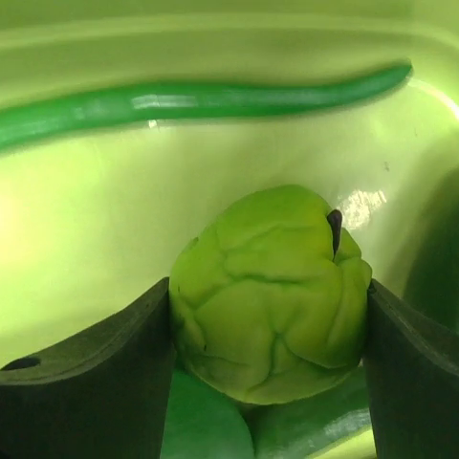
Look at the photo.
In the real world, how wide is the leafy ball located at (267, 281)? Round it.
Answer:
~6 cm
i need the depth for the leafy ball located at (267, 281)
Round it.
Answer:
~11 cm
